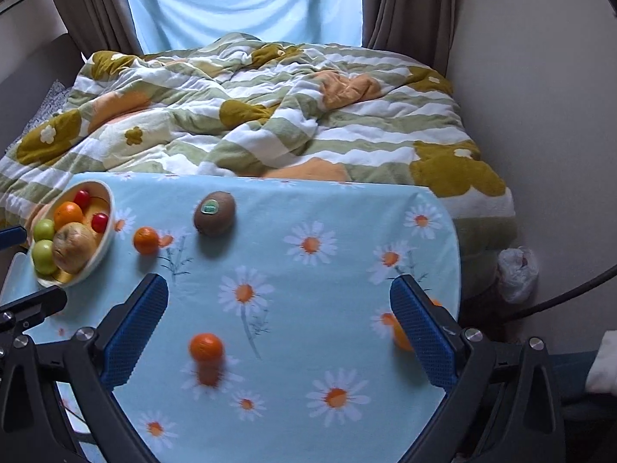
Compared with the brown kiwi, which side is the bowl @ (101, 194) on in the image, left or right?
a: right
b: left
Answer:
b
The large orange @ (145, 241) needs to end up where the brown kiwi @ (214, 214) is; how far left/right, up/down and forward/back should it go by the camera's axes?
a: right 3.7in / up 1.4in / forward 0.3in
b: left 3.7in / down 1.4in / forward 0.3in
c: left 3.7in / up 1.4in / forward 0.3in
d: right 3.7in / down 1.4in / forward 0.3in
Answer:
a
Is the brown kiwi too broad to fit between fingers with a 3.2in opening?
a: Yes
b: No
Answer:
b
